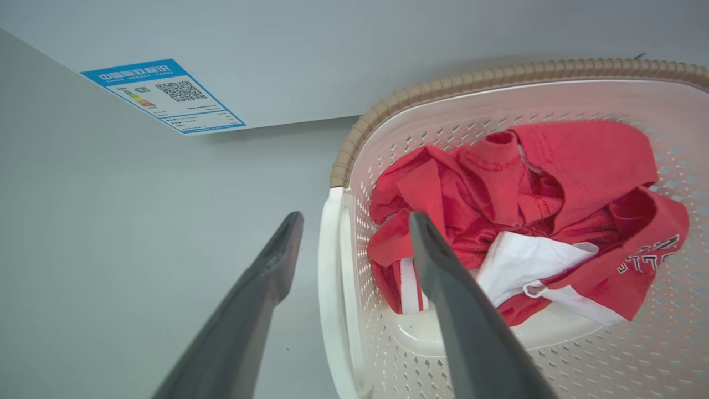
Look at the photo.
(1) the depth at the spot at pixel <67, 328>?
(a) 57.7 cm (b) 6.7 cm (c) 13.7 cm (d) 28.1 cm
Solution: d
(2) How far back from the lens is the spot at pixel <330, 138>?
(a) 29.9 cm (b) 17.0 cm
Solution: a
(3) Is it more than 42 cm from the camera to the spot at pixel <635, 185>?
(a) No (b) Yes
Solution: a
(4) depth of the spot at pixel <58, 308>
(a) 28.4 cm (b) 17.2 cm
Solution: a
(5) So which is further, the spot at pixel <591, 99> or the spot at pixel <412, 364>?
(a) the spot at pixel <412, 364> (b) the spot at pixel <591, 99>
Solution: a
